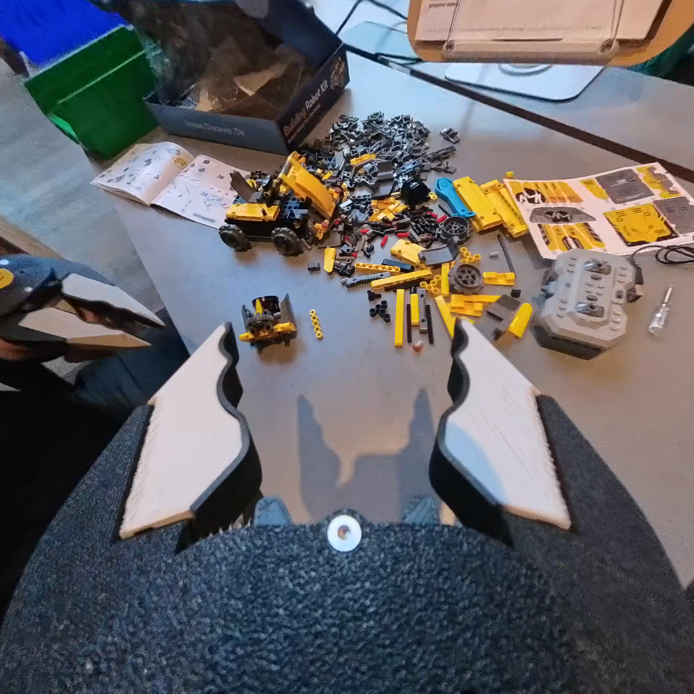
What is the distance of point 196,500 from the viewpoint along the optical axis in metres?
0.060

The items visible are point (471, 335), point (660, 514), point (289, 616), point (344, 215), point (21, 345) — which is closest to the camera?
point (289, 616)

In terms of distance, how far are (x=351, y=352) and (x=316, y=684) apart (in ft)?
0.923

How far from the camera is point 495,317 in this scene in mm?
299

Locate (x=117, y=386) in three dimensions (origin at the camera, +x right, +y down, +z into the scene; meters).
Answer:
(-0.335, 0.057, 0.426)

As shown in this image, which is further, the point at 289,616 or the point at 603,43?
the point at 603,43

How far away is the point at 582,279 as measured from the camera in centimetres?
26.6

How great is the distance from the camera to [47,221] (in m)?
1.867

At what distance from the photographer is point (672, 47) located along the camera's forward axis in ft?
3.924

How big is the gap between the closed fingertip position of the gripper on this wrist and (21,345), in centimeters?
30.3

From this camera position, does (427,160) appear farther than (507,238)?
Yes

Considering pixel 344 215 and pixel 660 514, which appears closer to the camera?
pixel 660 514

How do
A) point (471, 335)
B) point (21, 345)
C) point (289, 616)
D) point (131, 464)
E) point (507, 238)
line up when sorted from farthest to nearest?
point (507, 238) → point (21, 345) → point (471, 335) → point (131, 464) → point (289, 616)

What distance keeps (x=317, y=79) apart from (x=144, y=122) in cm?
39.5

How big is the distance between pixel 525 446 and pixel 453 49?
57.3 cm

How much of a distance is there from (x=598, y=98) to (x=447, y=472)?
2.079ft

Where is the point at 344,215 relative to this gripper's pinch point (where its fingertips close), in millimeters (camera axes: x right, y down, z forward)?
(-3, -170, 255)

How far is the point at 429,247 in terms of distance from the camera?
36.0 cm

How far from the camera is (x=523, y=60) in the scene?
15.78 inches

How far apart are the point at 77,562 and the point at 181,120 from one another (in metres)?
0.726

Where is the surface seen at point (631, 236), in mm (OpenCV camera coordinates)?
(311, -121, 319)

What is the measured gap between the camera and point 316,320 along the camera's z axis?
336 millimetres

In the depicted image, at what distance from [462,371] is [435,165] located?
42.1 centimetres

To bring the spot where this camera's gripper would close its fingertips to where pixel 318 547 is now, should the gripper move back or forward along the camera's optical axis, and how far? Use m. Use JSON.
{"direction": "back", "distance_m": 0.103}

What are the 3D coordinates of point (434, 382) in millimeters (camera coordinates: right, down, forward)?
(86, 35, 286)

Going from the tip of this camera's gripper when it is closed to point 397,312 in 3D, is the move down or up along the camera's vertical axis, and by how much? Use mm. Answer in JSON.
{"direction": "up", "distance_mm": 24}

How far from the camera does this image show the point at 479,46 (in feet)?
1.311
